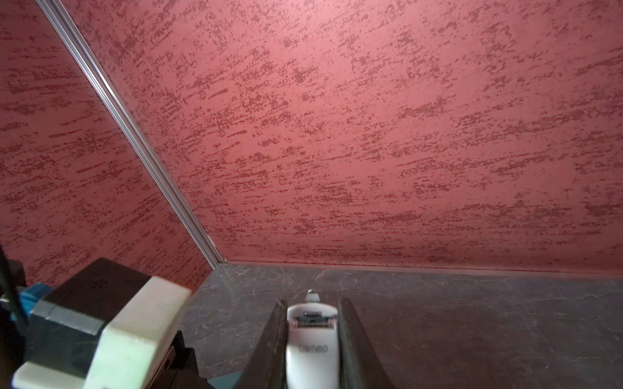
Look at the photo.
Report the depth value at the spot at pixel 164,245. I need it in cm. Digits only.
69.8
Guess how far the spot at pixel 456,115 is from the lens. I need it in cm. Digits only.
33.6
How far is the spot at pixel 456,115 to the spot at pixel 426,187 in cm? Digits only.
12.5
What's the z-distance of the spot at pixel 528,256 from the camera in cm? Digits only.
40.2
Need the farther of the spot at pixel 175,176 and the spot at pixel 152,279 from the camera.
spot at pixel 175,176
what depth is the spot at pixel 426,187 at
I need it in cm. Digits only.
40.7
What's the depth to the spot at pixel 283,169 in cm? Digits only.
51.5
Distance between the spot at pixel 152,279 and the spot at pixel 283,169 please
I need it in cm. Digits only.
42.2
